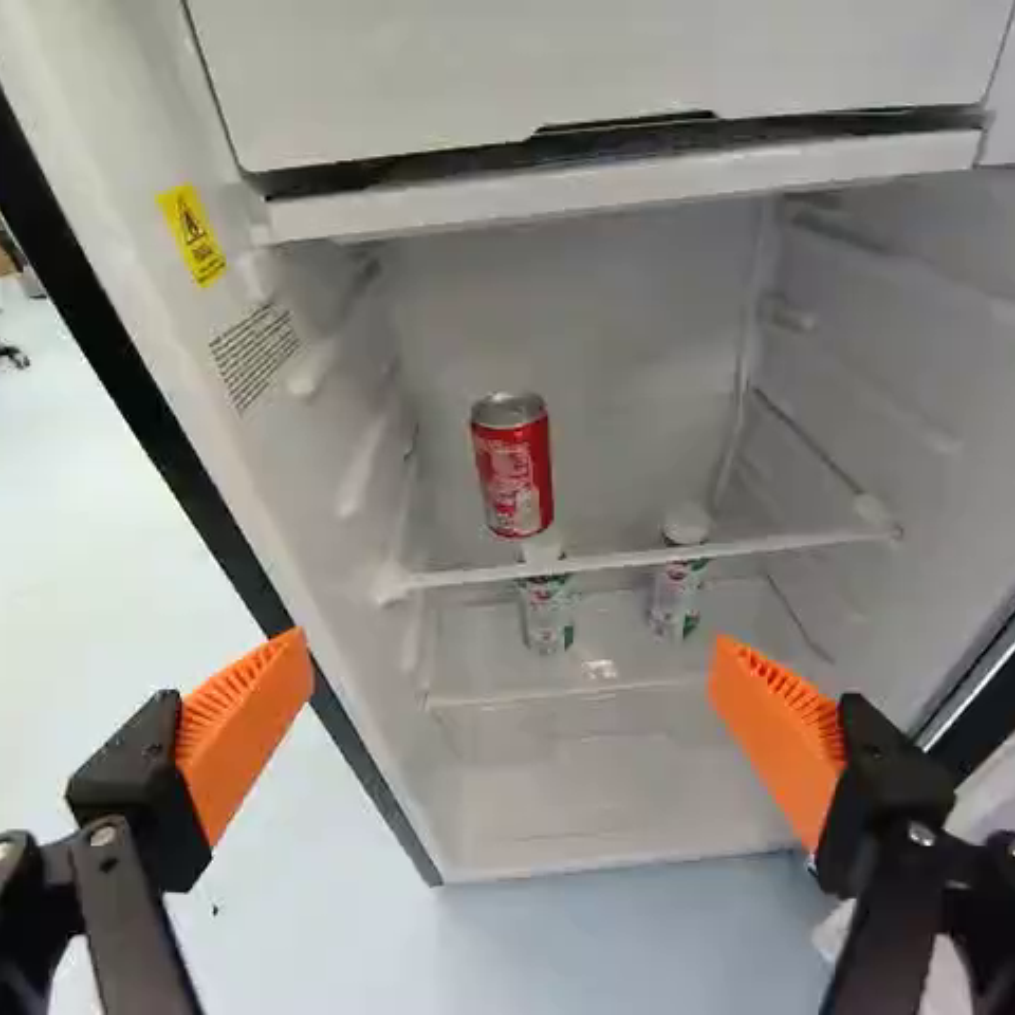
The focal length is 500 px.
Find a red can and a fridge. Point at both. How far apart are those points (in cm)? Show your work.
Red can: at (508, 423), depth: about 35.0 cm
Fridge: at (819, 265), depth: about 42.9 cm
Gap in the image plane: about 30.6 cm
Depth gap = 42.9 - 35.0 = 7.9 cm
Distance = sqrt(gap in the image plane^2 + depth gap^2) = sqrt(30.6^2 + 7.9^2) = 31.6 cm
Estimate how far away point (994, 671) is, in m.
0.325
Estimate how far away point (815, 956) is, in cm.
48.5
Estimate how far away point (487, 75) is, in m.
0.197
